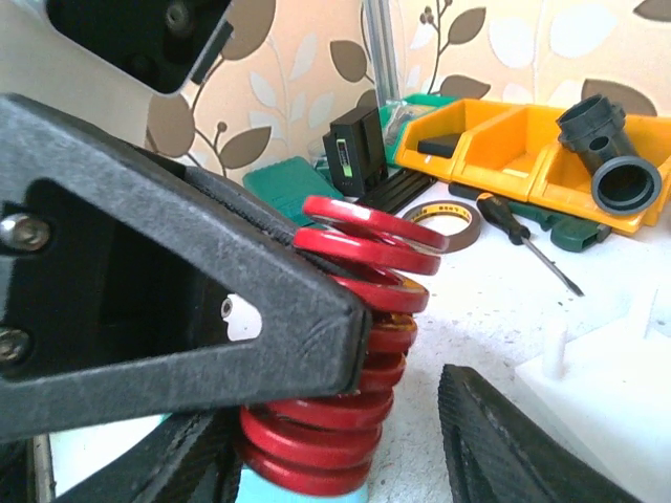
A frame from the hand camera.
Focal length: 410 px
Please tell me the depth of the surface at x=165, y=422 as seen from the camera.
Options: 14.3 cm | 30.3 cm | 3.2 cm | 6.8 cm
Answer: 6.8 cm
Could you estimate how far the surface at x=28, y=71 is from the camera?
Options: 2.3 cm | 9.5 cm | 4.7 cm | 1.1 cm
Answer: 9.5 cm
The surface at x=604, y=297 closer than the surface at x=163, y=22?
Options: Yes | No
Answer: No
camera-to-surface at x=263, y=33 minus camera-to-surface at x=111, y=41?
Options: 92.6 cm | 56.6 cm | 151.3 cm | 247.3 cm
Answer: 56.6 cm
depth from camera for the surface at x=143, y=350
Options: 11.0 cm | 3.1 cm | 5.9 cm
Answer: 11.0 cm
